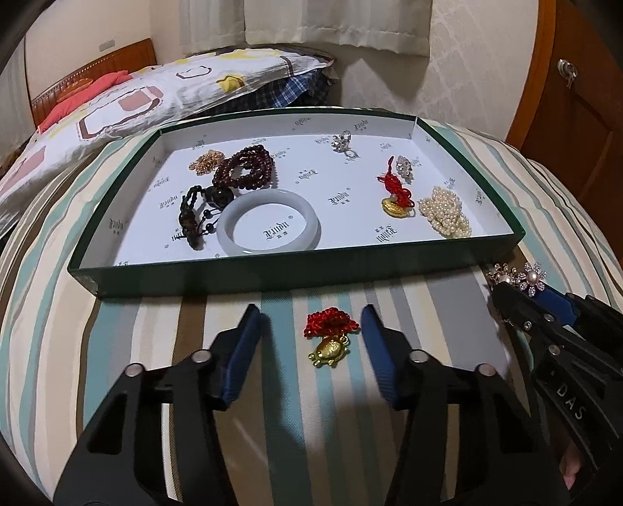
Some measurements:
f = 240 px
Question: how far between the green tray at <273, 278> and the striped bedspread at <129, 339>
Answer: approximately 10.1 centimeters

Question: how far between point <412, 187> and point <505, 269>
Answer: approximately 11.6 centimeters

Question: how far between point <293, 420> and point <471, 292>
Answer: approximately 13.7 centimeters

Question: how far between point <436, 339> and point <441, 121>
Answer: approximately 85.1 centimeters

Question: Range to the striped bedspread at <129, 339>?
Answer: approximately 10.8 centimeters

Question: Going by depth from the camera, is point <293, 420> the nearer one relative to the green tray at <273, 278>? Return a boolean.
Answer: true

